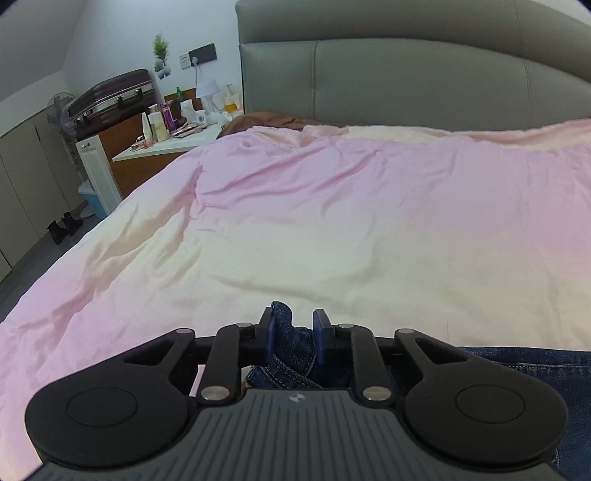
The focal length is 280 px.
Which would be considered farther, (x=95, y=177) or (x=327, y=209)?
(x=95, y=177)

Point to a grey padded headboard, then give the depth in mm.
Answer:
(406, 74), 579 mm

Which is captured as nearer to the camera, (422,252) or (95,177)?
(422,252)

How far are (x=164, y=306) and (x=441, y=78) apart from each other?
0.764 meters

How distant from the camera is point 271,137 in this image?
638mm

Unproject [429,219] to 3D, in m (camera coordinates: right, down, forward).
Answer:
(0.165, -0.035, 0.317)

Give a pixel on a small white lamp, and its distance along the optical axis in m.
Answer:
(207, 93), 1.015 m

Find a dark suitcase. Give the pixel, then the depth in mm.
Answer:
(111, 100), 956 mm

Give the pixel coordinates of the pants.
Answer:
(294, 348)

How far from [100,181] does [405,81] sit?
4.771 ft

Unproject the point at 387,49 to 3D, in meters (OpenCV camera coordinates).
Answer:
(0.248, -0.541, 0.583)

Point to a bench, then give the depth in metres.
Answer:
[166,148], 0.882 metres

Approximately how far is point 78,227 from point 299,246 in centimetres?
213.4

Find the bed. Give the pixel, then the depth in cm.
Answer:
(332, 222), 34.0 cm

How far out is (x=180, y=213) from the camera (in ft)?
1.409

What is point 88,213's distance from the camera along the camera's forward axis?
5.687ft

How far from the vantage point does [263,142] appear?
55.2cm

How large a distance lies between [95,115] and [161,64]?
0.424 meters

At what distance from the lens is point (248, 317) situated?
0.255m

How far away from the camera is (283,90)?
769mm

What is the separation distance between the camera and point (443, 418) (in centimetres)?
4.6

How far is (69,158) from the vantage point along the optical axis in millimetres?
1554

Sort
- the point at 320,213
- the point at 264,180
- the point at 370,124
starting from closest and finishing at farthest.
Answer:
the point at 320,213
the point at 264,180
the point at 370,124
